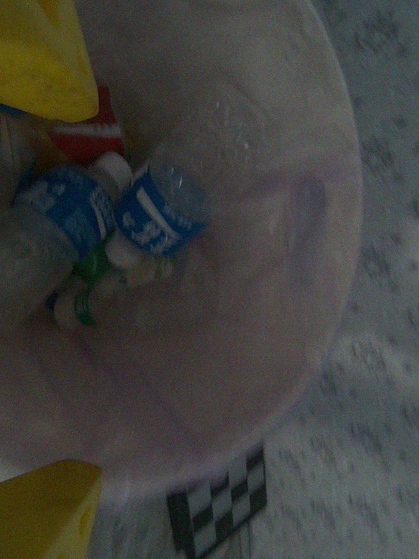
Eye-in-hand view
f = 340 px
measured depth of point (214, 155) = 29.7 centimetres
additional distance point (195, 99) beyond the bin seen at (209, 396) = 3.5 centimetres
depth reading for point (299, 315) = 24.8 centimetres
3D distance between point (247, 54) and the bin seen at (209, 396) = 22.5 centimetres
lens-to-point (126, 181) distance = 28.4 centimetres
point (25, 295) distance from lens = 23.6 centimetres
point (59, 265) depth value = 24.8 centimetres
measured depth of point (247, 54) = 21.6 centimetres
